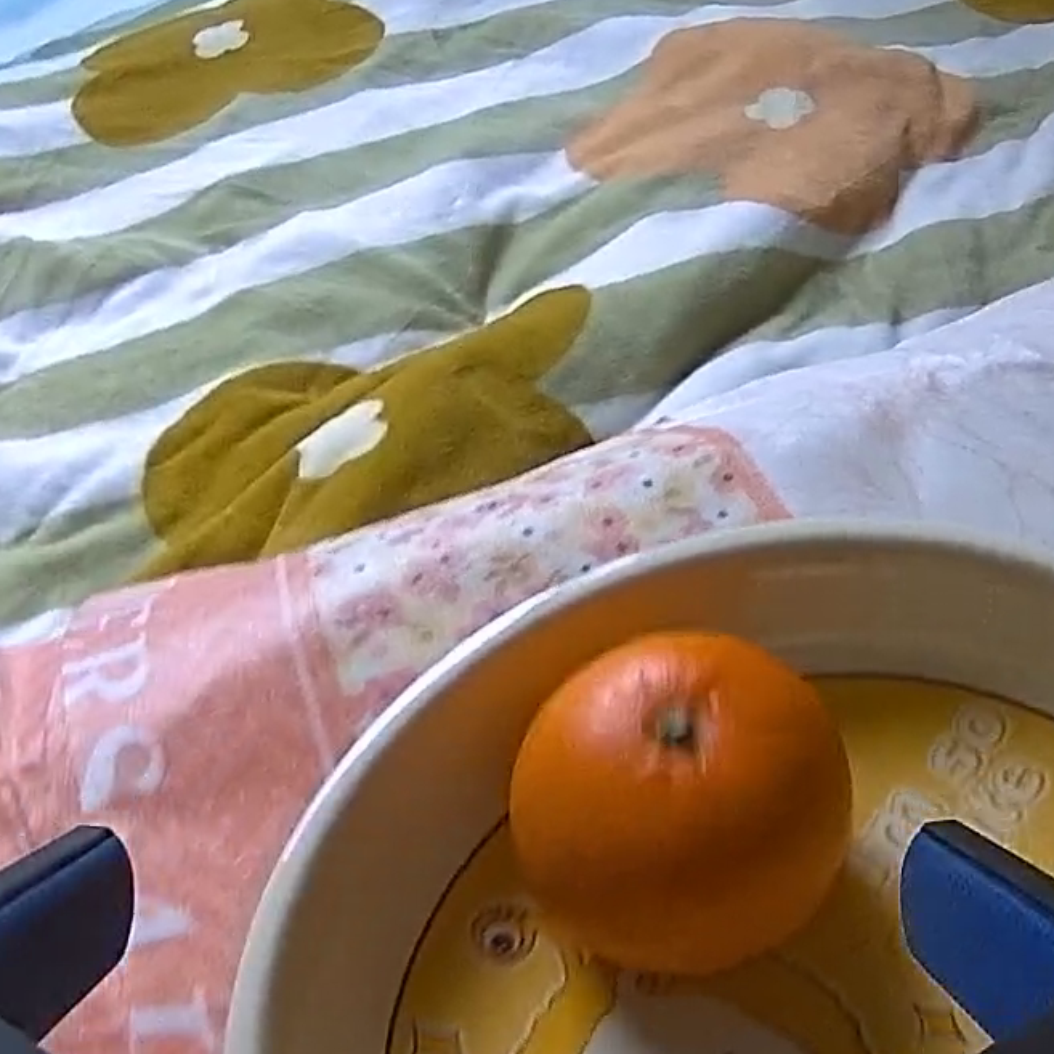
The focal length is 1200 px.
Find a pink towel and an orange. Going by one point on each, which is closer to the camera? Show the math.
Pink towel: pixel (156, 719), depth ≈ 24.7 cm
Orange: pixel (682, 802), depth ≈ 17.8 cm
Compare the depths: 17.8 < 24.7
Closer: orange
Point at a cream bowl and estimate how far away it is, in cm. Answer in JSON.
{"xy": [862, 575], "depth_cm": 22.4}
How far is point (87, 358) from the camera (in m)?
0.685
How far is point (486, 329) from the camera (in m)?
0.619
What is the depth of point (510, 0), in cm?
91.5
